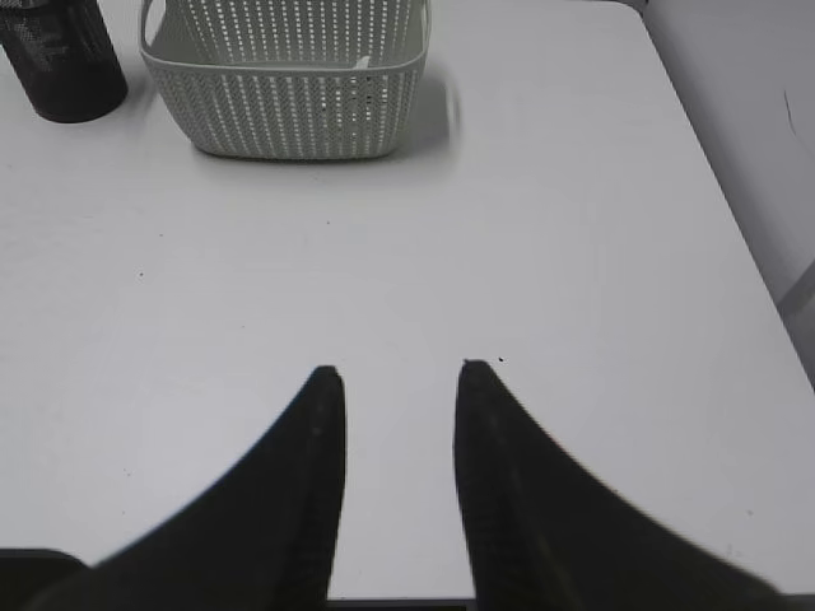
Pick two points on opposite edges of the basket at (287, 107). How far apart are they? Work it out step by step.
Actual size: about 18.2 cm
Opposite edges: (154, 80), (419, 80)
Apparent size = 419 - 154 = 265 px
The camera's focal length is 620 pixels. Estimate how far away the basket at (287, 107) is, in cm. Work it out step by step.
Depth = focal length * actual size / apparent size = 620 * 18.2 / 265 = 42.6 cm
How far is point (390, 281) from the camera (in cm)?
41.7
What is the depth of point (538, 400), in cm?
36.7
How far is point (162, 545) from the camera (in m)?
0.065
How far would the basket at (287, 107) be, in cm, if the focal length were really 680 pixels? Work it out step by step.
Depth = focal length * actual size / apparent size = 680 * 18.2 / 265 = 46.7 cm
